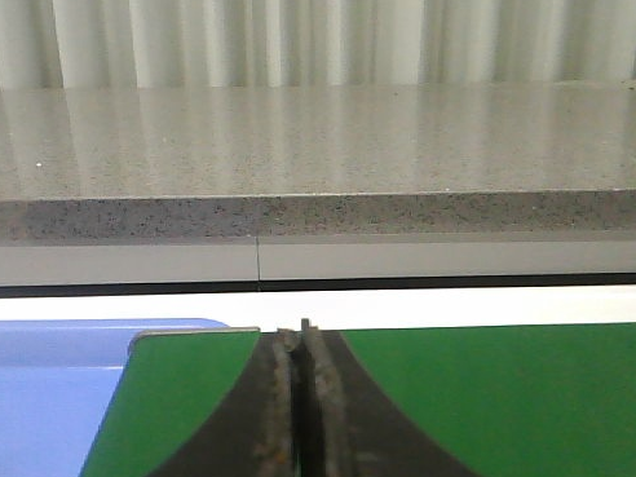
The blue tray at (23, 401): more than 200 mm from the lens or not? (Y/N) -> Y
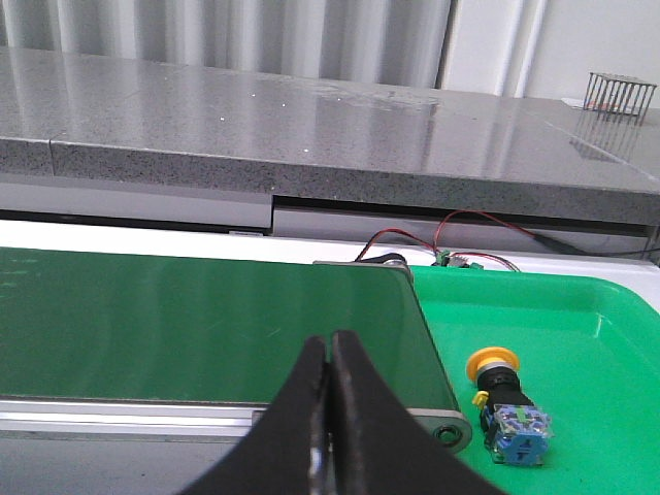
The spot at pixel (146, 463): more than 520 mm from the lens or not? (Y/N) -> N
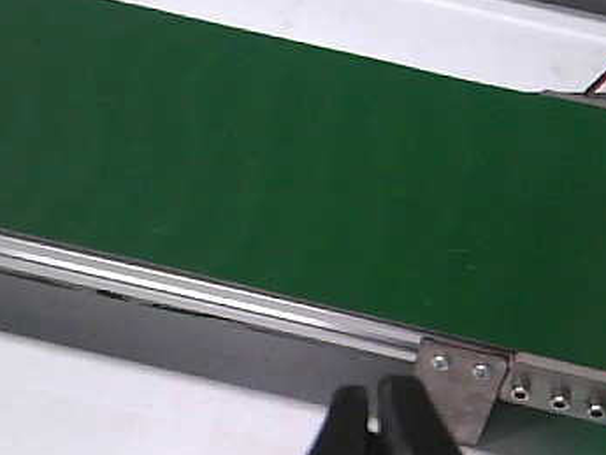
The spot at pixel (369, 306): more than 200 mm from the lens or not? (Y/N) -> Y
